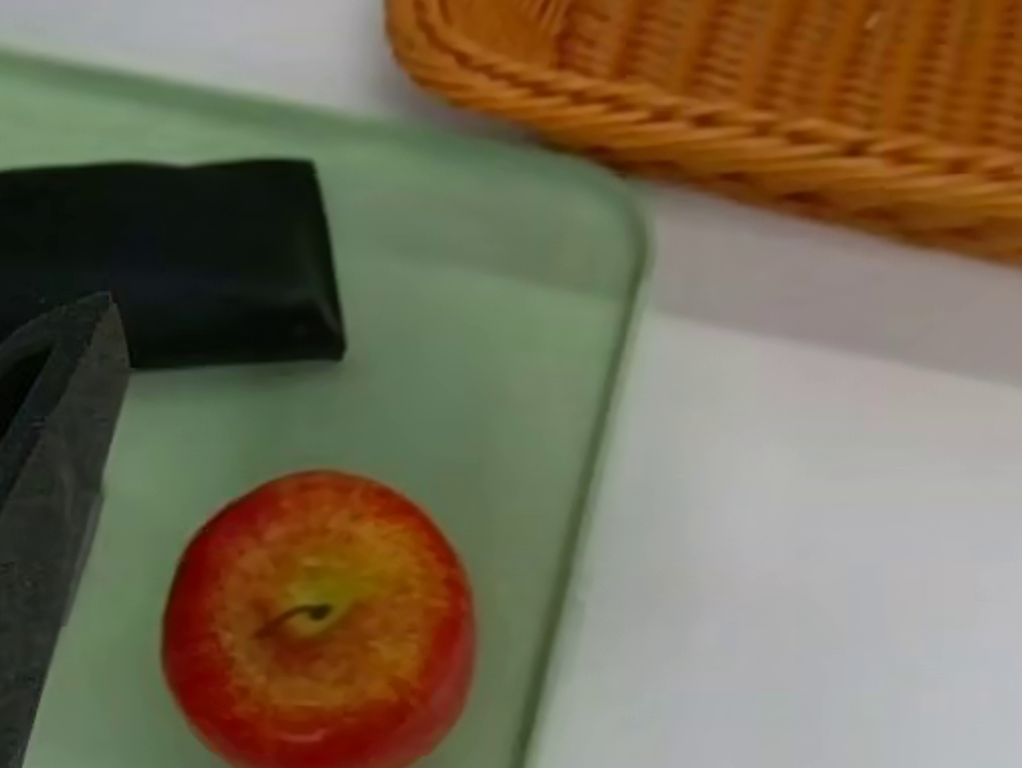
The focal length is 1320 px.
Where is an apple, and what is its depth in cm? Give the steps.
Location: (322, 633)
Endpoints: (164, 631), (473, 631)
Apparent size = 473 - 164 = 309 px
Physical size ≈ 7.3 cm
Distance from the camera = focal length · physical size / apparent size = 1320 · 7.3 / 309 = 31.2 cm
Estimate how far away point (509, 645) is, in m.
0.37
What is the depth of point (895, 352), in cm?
40.5
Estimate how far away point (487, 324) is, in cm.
40.9
